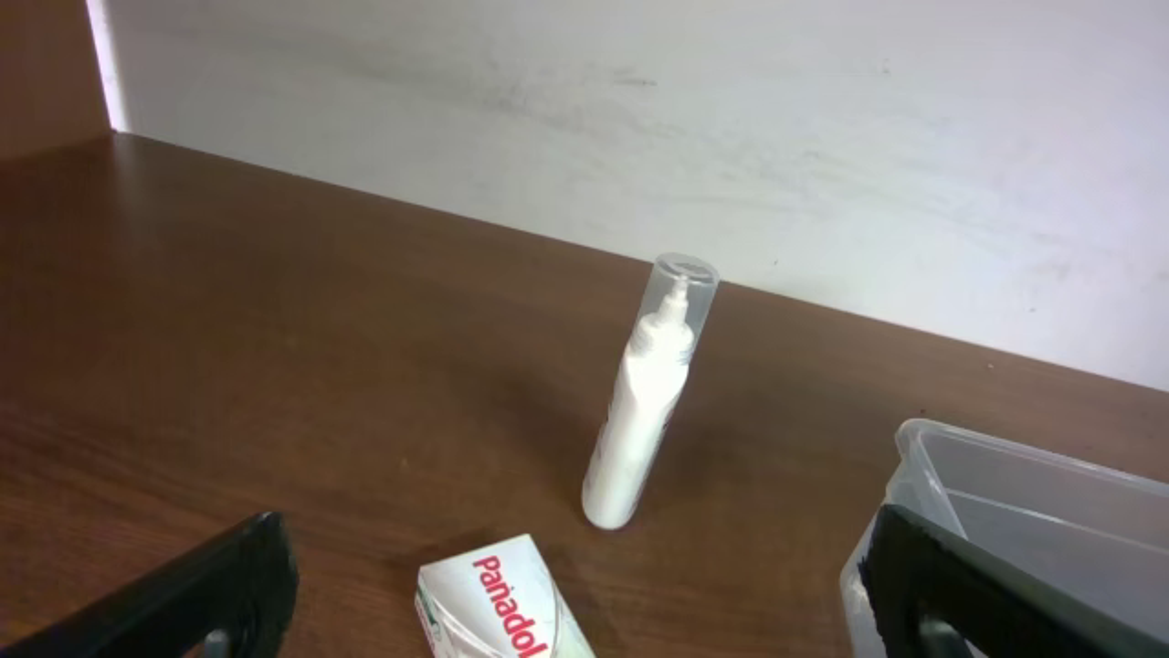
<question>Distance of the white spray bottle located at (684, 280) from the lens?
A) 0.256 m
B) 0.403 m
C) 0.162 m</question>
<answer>A)</answer>
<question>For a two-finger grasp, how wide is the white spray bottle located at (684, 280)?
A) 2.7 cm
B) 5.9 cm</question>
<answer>A)</answer>
